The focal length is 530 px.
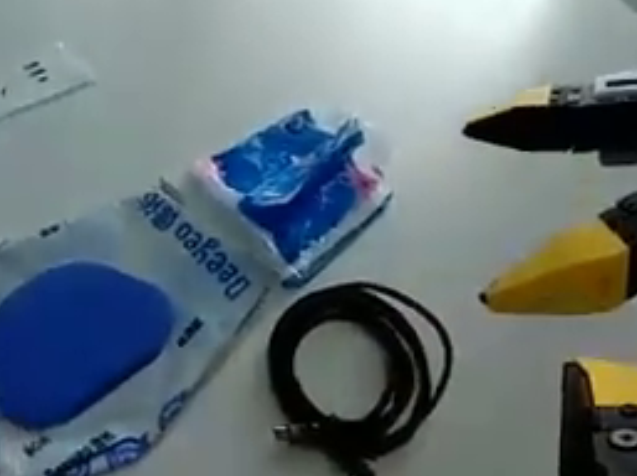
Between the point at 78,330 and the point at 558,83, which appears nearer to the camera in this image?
the point at 78,330

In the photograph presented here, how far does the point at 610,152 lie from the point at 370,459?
0.674ft

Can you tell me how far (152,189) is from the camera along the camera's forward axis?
32.4 cm

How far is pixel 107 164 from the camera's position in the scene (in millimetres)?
331

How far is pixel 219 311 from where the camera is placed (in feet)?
0.93

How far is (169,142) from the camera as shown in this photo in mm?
364

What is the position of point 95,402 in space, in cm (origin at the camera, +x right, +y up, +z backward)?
(-11.0, -8.8, -24.0)

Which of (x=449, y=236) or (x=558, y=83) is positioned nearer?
(x=449, y=236)

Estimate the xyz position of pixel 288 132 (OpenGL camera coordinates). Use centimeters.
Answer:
(-2.3, 8.1, -39.8)

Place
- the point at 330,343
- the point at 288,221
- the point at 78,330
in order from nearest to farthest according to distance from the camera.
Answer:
the point at 78,330
the point at 330,343
the point at 288,221

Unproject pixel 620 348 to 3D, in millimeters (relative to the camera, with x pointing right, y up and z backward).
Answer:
(268, -108, -403)

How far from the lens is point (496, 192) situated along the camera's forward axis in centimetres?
46.9

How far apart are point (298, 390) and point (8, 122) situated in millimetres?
266

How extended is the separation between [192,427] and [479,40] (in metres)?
0.63

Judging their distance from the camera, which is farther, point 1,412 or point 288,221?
point 288,221

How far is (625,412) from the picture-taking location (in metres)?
0.09

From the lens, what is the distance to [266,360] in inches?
11.61

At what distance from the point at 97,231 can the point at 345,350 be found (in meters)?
0.17

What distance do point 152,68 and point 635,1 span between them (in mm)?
2066

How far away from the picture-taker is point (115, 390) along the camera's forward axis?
0.25 meters

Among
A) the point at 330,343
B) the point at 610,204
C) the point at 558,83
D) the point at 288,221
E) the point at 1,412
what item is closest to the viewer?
the point at 1,412

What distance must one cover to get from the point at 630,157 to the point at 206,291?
0.771 ft

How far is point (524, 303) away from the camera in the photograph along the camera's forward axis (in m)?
0.16
